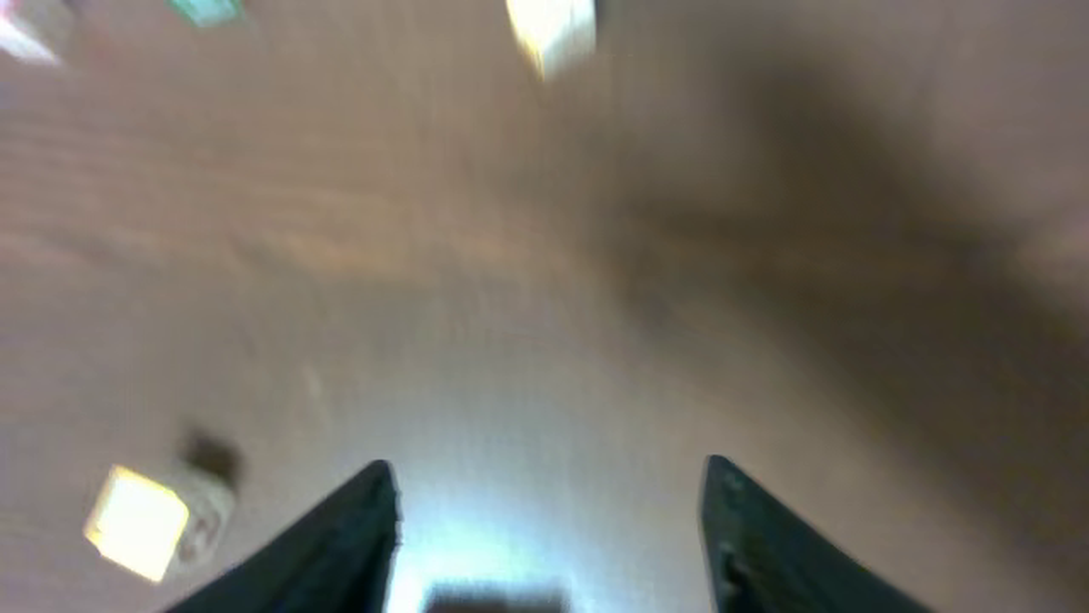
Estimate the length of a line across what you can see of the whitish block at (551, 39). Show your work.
Real size ≈ 3.7 cm
Endpoints: (518, 39), (594, 39)
Apparent size = 594 - 518 = 76 px
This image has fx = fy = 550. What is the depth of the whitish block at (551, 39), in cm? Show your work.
Distance from the camera = focal length · real size / apparent size = 550 · 3.7 / 76 = 26.8 cm
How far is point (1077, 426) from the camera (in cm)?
21.9
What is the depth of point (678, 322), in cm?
24.2
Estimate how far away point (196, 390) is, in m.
0.257
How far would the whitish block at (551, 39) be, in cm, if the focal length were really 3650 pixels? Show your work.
Distance from the camera = focal length · real size / apparent size = 3650 · 3.7 / 76 = 177.7 cm
